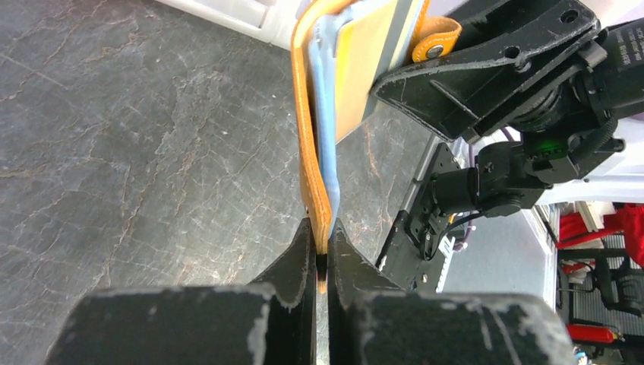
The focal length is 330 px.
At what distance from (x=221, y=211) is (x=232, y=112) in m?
0.090

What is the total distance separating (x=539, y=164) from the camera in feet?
0.994

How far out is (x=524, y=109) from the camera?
0.214 m

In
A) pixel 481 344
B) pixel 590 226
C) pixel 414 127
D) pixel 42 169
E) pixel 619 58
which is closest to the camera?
pixel 481 344

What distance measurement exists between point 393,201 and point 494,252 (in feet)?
1.020

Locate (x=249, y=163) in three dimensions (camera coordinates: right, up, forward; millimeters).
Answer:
(-71, 18, 298)

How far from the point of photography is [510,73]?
195 mm

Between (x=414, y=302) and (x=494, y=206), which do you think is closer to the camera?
(x=414, y=302)

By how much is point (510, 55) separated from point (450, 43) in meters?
0.034

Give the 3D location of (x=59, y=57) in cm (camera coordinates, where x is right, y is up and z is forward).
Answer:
(-17.7, 8.3, 21.5)

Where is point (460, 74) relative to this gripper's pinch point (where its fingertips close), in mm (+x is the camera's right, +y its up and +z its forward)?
(80, 83, 42)

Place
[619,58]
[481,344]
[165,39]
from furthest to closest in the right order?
[165,39], [619,58], [481,344]

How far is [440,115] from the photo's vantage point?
218mm

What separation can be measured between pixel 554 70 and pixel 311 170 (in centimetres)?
17.8

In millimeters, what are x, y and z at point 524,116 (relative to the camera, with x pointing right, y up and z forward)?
(149, 50, 246)

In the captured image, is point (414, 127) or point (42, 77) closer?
point (42, 77)

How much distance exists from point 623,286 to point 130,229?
4272 millimetres

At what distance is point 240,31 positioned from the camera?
28.8 cm

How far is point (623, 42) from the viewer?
0.715ft

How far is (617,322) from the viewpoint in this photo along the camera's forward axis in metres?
3.174

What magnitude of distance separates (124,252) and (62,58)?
0.135 meters

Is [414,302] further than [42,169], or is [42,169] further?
[42,169]

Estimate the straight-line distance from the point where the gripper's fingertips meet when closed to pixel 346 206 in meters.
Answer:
0.225

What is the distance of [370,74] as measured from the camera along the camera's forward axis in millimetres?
169

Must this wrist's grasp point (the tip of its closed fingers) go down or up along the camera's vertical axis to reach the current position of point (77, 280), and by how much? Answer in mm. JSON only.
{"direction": "down", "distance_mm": 41}

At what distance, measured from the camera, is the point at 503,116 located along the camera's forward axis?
21.4cm

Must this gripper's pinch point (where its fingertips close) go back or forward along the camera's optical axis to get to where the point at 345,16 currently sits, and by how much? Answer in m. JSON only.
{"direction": "back", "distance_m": 0.030}
